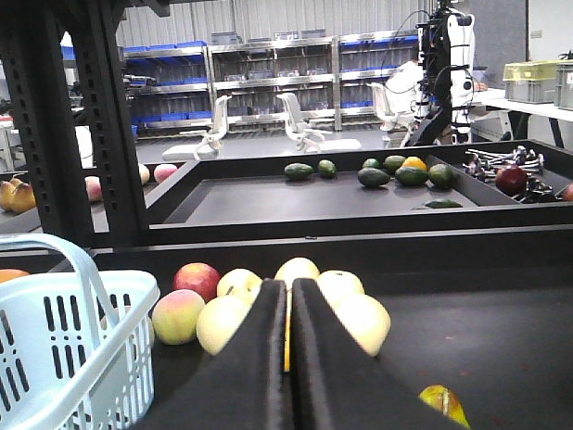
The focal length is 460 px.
Input: How far back from the lens is the red apple at 197,279?
Output: 72.8 centimetres.
Input: Find the real distance, not the image one, between the basket at 66,353 and the red apple at 197,279.
Output: 21.2 centimetres.
Input: Tell me how far into the scene the basket at 66,353 sits, measured from the camera.
Output: 57.3 centimetres.
Input: What's the z-distance of the spot at pixel 439,126 from the camera?
Output: 239.7 centimetres.
Input: Now find how far the spot at pixel 470,334 is from the spot at pixel 513,90.
Output: 255.6 centimetres.
Input: Which is the more faraway one, the spot at pixel 389,238 or the spot at pixel 513,90?
Output: The spot at pixel 513,90.
